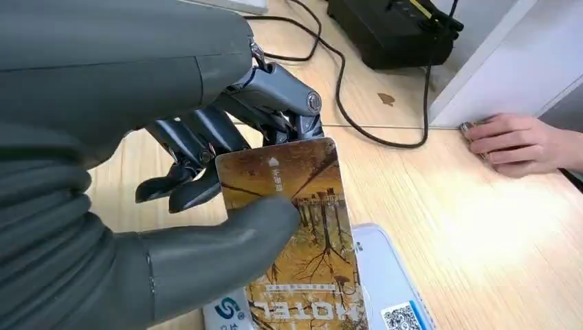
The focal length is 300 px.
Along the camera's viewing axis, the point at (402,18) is 0.48 m out.
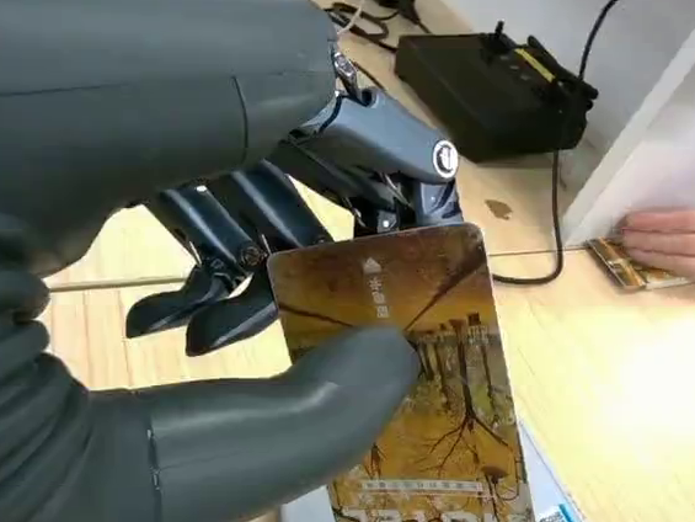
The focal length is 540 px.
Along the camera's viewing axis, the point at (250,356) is 0.32 m out.
